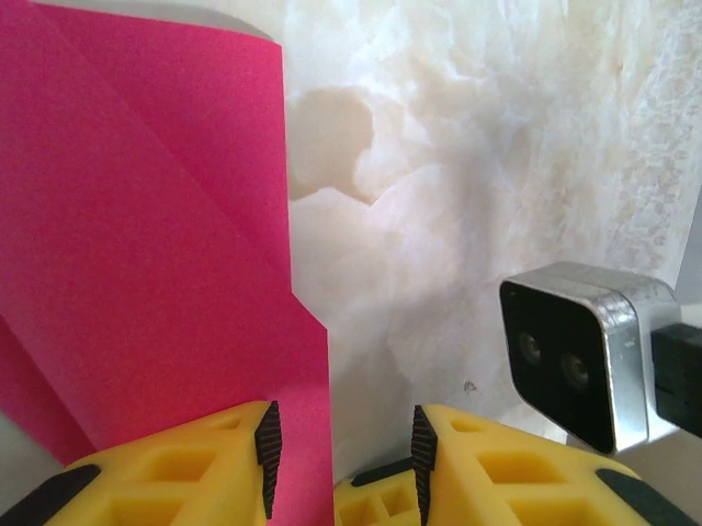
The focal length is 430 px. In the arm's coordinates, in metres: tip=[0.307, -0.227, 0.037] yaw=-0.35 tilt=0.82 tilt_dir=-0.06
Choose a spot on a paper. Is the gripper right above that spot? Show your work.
Paper: pixel (145, 301)
Spot straight below the gripper: (299, 396)
Offset right in the image ≈ -0.034 m
Offset up in the image ≈ 0.031 m
Image right, in the arm's axes = (cos(yaw), sin(yaw)) = (cos(-0.35), sin(-0.35)) = (0.939, -0.343)
Image up, in the arm's axes = (-sin(yaw), cos(yaw)) = (0.343, 0.939)
Move = offset right × image right + offset up × image up = -0.034 × (0.939, -0.343) + 0.031 × (0.343, 0.939) = (-0.021, 0.041) m
Goal = tip + move = (0.307, -0.227) + (-0.021, 0.041) = (0.286, -0.186) m
Length of the move = √((-0.021)² + 0.041²) = 0.046 m
Lined up (within 0.02 m)? 0.046 ≥ 0.02, so no
